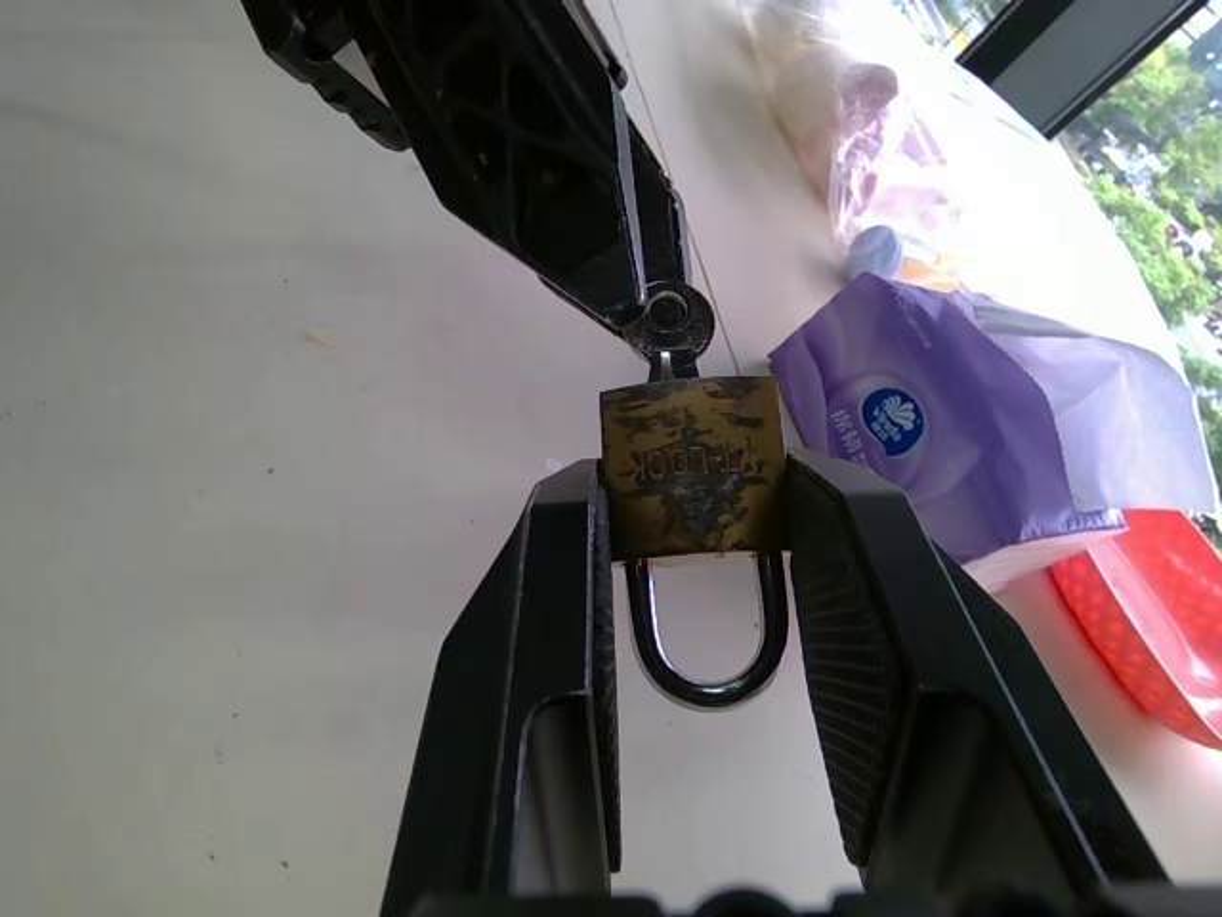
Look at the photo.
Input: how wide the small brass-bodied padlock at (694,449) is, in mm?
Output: 23
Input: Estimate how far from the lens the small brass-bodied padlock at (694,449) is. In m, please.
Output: 0.096
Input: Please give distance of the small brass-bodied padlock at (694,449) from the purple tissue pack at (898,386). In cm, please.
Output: 19.4
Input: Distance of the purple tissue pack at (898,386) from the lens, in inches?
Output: 10.4
